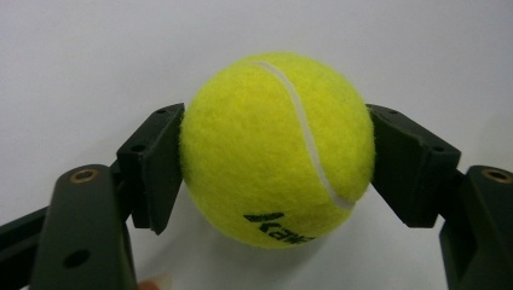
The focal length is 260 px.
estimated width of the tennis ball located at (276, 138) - 5.4 cm
